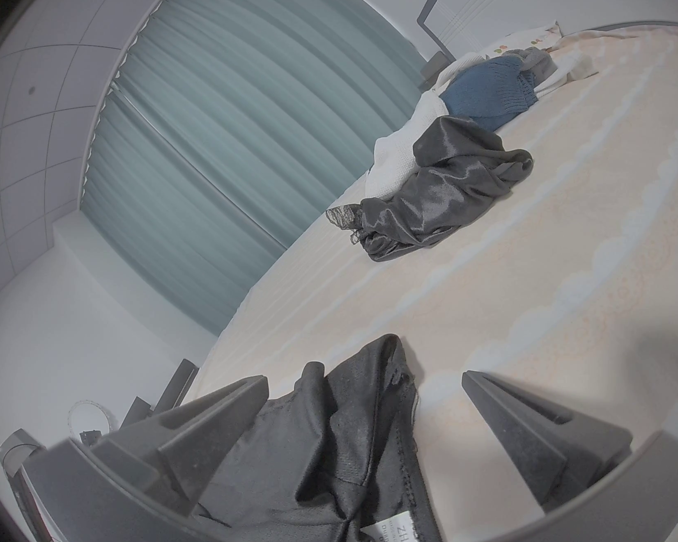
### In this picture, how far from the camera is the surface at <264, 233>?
about 166.5 centimetres

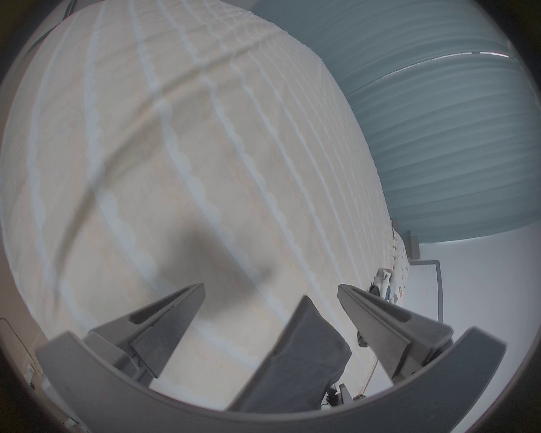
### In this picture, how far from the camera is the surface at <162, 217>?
about 10.8 centimetres

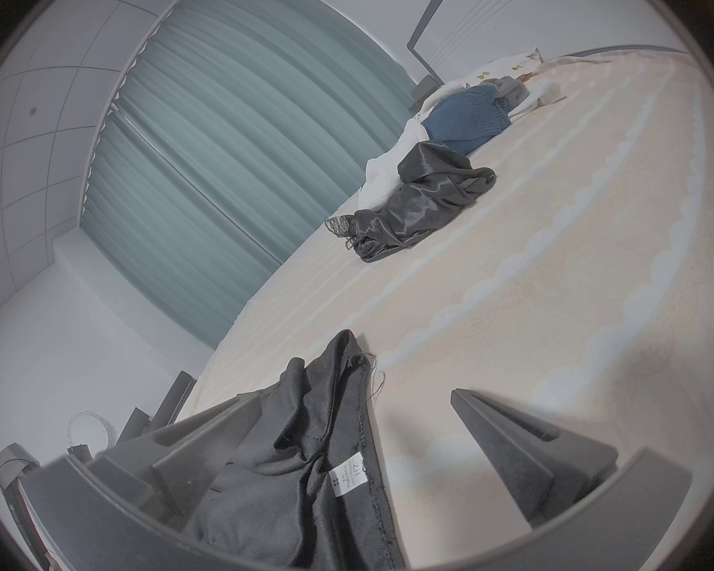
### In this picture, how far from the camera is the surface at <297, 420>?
about 14.8 centimetres

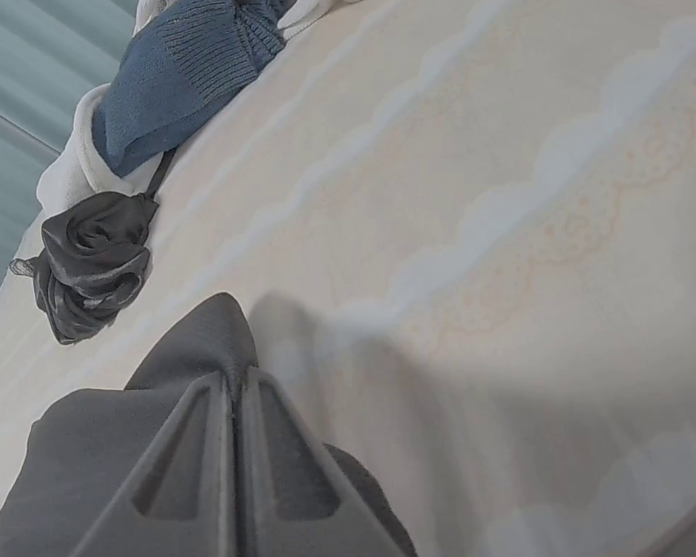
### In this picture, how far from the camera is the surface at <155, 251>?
about 25.6 centimetres

